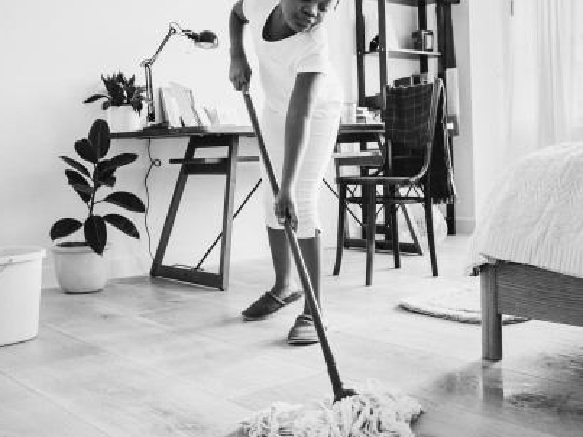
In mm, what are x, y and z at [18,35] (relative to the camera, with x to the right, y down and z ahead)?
(-1215, -813, 3239)

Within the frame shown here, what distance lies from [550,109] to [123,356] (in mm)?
3270

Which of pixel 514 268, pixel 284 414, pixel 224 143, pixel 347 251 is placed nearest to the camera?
pixel 284 414

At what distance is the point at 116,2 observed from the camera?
11.5 ft

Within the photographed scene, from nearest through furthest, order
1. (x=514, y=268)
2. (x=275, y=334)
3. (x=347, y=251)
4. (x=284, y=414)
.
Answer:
(x=284, y=414) < (x=514, y=268) < (x=275, y=334) < (x=347, y=251)

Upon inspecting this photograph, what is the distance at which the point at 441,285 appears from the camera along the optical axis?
9.97 feet

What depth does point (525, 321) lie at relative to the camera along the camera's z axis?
235cm

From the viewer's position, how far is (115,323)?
8.43ft

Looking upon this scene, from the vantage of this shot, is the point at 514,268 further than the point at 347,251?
No

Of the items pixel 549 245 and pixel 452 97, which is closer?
pixel 549 245

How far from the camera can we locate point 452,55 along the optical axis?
474 cm

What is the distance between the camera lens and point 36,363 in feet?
6.82

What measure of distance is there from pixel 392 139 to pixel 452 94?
1.43 metres

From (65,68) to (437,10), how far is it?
2.54m

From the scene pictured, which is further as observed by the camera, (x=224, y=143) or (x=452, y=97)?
(x=452, y=97)

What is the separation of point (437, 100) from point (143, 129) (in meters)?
1.32

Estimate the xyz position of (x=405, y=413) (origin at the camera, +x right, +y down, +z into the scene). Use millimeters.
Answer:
(227, 385, 1486)

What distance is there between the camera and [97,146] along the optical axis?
316cm

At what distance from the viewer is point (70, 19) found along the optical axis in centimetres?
338

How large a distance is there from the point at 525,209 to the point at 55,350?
4.61ft

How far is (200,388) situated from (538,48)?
351cm

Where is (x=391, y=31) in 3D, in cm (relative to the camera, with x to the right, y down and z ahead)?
(62, -117, 457)

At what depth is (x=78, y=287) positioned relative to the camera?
125 inches
